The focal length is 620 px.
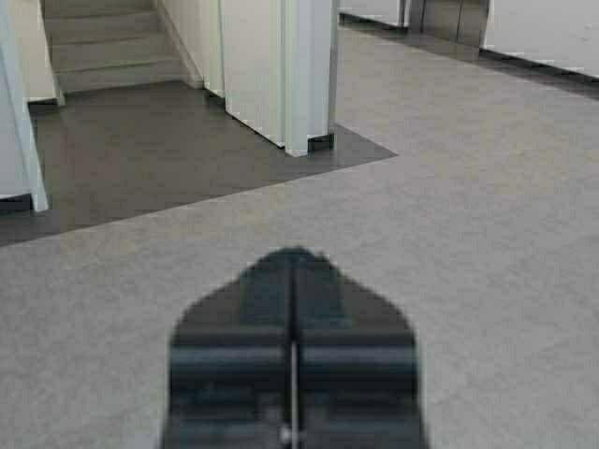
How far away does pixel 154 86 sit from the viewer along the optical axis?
4.460 metres

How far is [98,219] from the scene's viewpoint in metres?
2.650

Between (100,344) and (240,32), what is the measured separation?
2199 mm

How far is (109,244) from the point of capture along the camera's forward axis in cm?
246.7

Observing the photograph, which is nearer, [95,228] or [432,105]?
[95,228]

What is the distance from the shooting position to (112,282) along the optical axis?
2232 mm

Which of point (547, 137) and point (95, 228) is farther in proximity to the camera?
point (547, 137)

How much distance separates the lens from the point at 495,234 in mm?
2572

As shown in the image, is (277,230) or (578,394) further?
(277,230)

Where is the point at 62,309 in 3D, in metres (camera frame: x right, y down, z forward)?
(-0.801, 0.223, 2.082)

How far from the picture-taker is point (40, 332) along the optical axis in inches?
77.60

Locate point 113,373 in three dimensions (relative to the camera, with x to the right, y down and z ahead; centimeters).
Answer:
(-54.5, 38.3, 180.7)

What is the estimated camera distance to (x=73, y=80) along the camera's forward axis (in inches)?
167.59

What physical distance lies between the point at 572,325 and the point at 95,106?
3.221m

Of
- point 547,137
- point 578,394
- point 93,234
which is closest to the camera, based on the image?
point 578,394

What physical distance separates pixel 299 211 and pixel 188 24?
7.408 feet

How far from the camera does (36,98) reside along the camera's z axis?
386.6 cm

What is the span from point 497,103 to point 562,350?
2697mm

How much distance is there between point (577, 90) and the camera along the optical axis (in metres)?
4.587

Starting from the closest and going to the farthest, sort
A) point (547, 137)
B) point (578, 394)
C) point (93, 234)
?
point (578, 394)
point (93, 234)
point (547, 137)

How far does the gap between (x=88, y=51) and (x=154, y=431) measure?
3.482 metres

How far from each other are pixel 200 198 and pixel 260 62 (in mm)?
973

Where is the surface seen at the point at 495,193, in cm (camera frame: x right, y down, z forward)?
(92.3, -23.6, 293.5)
